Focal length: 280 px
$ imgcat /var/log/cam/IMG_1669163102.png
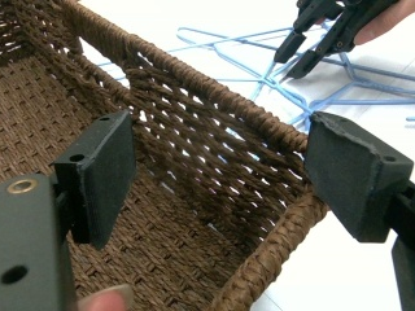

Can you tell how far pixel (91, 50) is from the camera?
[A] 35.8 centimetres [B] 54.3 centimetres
[A]
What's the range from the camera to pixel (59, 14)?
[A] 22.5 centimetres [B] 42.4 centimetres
[A]
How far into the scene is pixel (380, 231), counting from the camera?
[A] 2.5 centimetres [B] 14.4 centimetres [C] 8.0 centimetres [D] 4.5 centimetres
[C]
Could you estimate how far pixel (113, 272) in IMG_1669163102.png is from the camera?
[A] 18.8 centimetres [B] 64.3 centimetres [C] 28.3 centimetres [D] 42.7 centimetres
[A]
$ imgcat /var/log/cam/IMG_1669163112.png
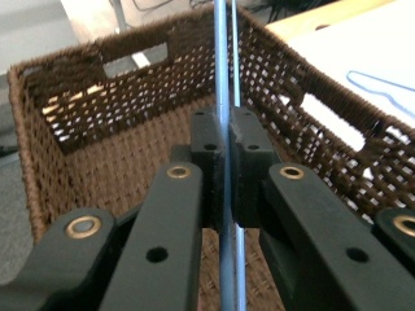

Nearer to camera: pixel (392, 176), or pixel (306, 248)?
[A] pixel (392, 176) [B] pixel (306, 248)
[B]
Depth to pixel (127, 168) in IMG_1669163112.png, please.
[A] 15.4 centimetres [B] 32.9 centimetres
[B]
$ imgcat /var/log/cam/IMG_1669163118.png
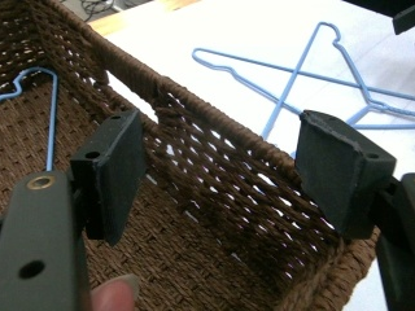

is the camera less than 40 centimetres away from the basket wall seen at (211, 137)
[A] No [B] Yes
[B]
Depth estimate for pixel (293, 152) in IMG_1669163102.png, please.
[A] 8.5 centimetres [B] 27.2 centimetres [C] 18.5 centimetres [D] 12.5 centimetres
[D]
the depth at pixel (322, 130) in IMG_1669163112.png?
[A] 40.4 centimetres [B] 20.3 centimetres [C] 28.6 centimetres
[C]
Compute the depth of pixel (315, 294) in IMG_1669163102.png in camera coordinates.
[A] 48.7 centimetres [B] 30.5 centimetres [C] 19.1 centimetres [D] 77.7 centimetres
[C]
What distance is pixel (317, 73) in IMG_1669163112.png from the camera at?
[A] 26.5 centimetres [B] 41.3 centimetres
[A]
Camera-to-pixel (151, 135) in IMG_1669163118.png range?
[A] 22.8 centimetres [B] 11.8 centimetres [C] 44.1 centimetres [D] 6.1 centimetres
[A]
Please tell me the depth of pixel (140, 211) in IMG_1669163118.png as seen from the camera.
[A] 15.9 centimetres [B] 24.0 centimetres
[B]
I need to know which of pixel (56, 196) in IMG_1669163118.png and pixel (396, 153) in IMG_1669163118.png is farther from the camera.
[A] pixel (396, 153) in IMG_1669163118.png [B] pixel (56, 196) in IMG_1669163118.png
[A]
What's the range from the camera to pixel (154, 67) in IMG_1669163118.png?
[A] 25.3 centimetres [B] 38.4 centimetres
[B]
